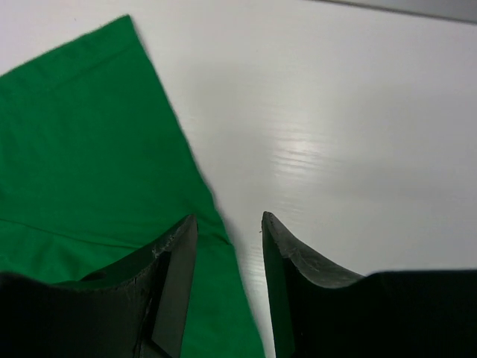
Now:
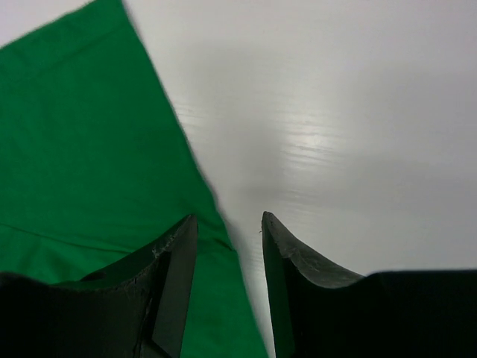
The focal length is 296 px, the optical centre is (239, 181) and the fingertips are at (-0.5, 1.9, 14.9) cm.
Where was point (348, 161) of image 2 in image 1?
[343, 165]
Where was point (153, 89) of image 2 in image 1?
[159, 101]
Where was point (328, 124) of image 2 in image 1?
[323, 133]
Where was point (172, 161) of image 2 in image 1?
[175, 165]
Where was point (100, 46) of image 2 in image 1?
[113, 63]
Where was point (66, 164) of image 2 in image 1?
[78, 167]
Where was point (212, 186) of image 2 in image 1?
[212, 187]
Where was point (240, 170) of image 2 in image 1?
[238, 172]
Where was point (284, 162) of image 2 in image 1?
[281, 166]
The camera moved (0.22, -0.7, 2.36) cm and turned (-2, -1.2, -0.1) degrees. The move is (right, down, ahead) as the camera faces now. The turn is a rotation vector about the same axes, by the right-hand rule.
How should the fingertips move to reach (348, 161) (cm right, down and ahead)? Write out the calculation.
Same point in image 1: (343, 165)
Lens distortion: small
With the camera's turn undone = (343, 165) rotated by (2, 1.2, 0.1) degrees = (350, 155)
Shift in y = 155 - 161 = -6 px, too small to triangulate
Depth by eye ≈ 18.8 cm
Right of the camera = (x - centre x) × depth / focal length = (348 - 239) × 18.8 / 296 = 6.9 cm
Down from the camera = (y - centre y) × depth / focal length = (161 - 181) × 18.8 / 296 = -1.3 cm
Offset = (right, down, depth) - fingertips = (6.9, -1.3, 18.8) - (-0.5, 1.9, 14.9) = (7.4, -3.2, 3.9) cm
Between the fingers? no
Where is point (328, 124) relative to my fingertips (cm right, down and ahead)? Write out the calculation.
Same point in image 1: (323, 133)
Lens distortion: small
With the camera's turn undone = (323, 133) rotated by (2, 1.2, 0.1) degrees = (330, 122)
Shift in x = 330 - 328 = 2 px, too small to triangulate
Depth by eye ≈ 18.5 cm
Right of the camera = (x - centre x) × depth / focal length = (328 - 239) × 18.5 / 296 = 5.6 cm
Down from the camera = (y - centre y) × depth / focal length = (124 - 181) × 18.5 / 296 = -3.6 cm
Offset = (right, down, depth) - fingertips = (5.6, -3.6, 18.5) - (-0.5, 1.9, 14.9) = (6.1, -5.5, 3.6) cm
Between the fingers? no
